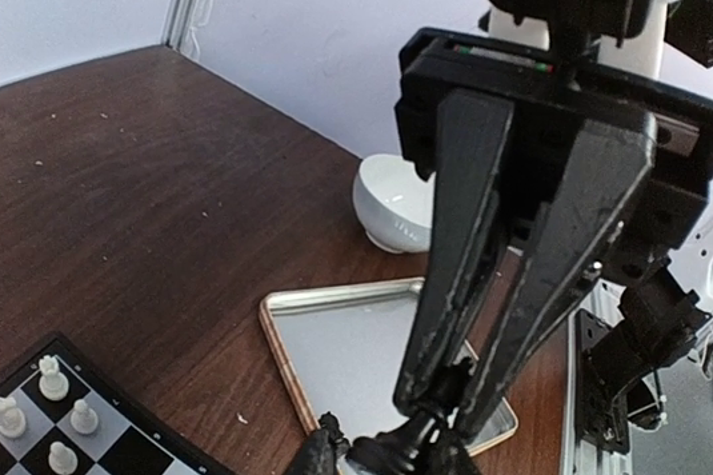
> In this wrist-cam shot, should you move up or down to point straight at the board seen at (140, 472)? Answer in a sentence.
Head down to aim at the board seen at (140, 472).
> Please estimate how far the board seen at (140, 472) lies ahead of the gripper tips along its pointing axis. Tell me briefly.
Roughly 5.2cm.
> In this wrist-cam shot, is the board seen at (140, 472) on the left or the right side of the fingers? Tell me briefly.
Left!
